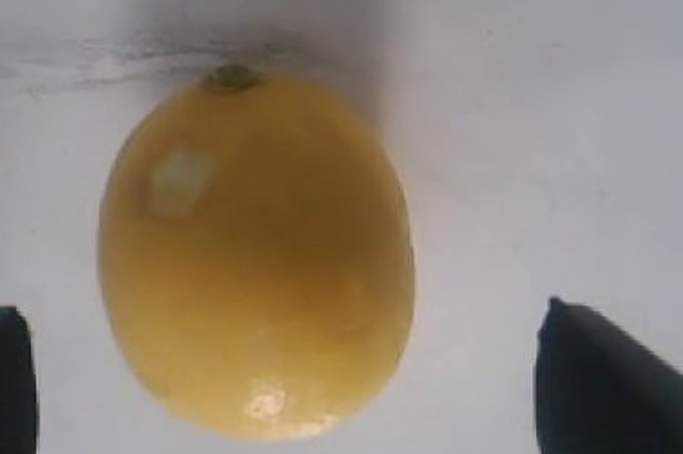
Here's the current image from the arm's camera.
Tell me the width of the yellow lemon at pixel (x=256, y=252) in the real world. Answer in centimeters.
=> 5.1 centimeters
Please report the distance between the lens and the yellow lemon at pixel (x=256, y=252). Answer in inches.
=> 5.2 inches
